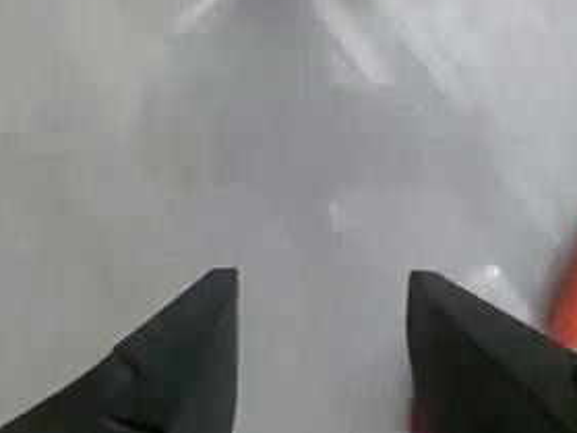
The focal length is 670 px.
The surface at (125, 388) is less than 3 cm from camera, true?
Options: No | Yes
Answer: No
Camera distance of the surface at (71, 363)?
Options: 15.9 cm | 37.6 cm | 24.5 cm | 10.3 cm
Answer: 24.5 cm
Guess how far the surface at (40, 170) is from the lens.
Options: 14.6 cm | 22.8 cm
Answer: 22.8 cm
